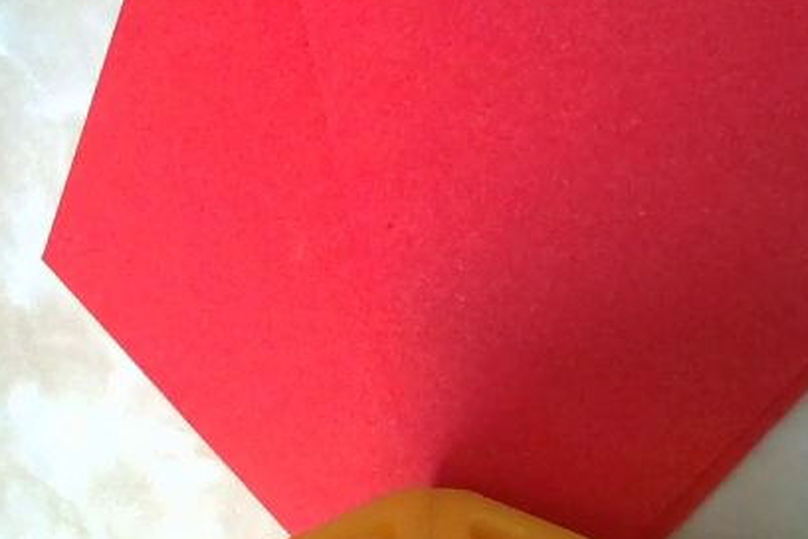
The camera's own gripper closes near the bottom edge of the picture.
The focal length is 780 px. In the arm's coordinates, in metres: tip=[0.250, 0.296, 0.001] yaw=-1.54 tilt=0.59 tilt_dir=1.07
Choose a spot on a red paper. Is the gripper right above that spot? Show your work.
Red paper: at (490, 177)
Spot straight below the gripper: (441, 530)
Error right in the image ≈ 0.007 m
Error up in the image ≈ 0.043 m
Image right, in the arm's axes = (cos(yaw), sin(yaw)) = (cos(-1.54), sin(-1.54)) = (0.031, -1.000)
Image up, in the arm's axes = (-sin(yaw), cos(yaw)) = (1.000, 0.031)
Move = error right × image right + error up × image up = 0.007 × (0.031, -1.000) + 0.043 × (1.000, 0.031) = (0.043, -0.006) m
Goal = tip + move = (0.250, 0.296) + (0.043, -0.006) = (0.293, 0.290) m
Length of the move = √(0.043² + (-0.006)²) = 0.043 m
Lined up (within 0.02 m)? 0.043 ≥ 0.02, so no
